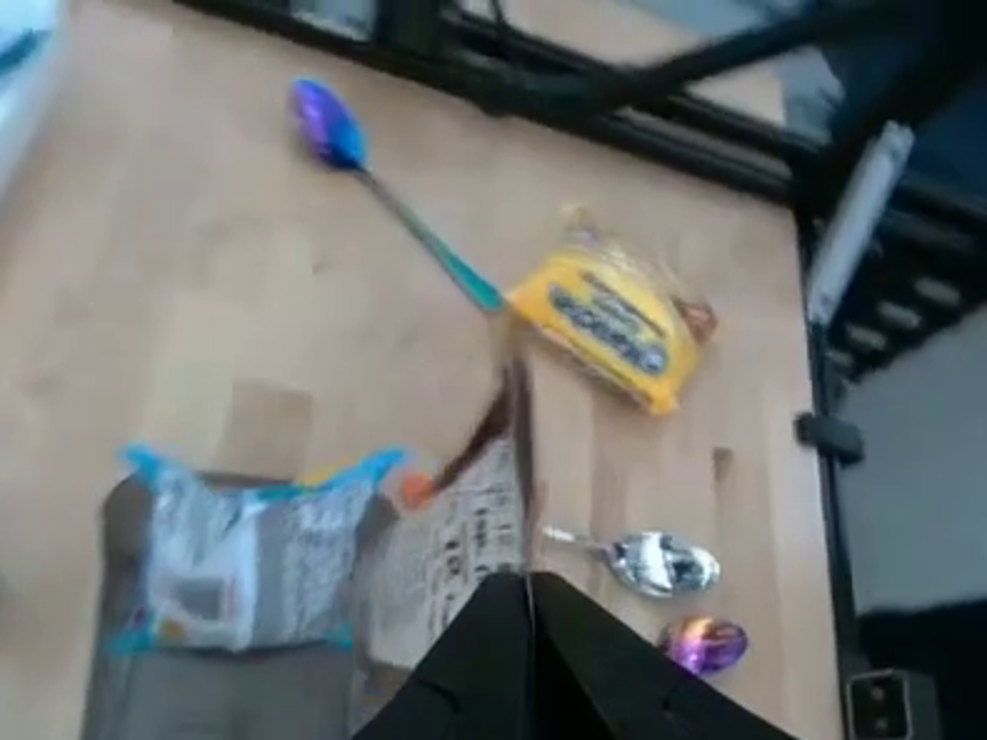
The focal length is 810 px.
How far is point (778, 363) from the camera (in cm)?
62.1
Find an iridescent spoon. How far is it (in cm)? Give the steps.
Position in the image: (336, 138)
Endpoints: (293, 86), (468, 298)
Apparent size = √((468 - 293)² + (298 - 86)²) = 275 px
Actual size ≈ 18.5 cm
Depth = focal length · actual size / apparent size = 810 · 18.5 / 275 = 54.5 cm
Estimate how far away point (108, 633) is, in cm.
40.4
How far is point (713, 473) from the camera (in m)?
0.56
